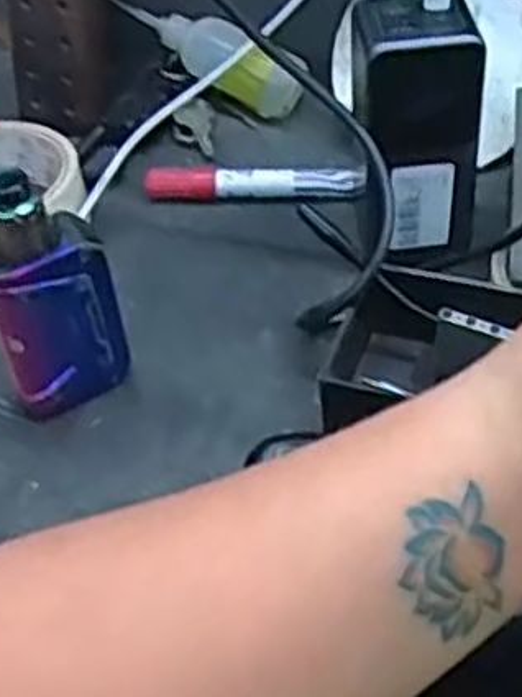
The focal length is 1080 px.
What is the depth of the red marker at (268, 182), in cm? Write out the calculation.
Edge pixels: (143, 183), (366, 183)
Actual size parallel to the image plane ≈ 12.2 cm
Apparent size = 366 - 143 = 223 px
Depth = focal length · actual size / apparent size = 1080 · 12.2 / 223 = 59.1 cm
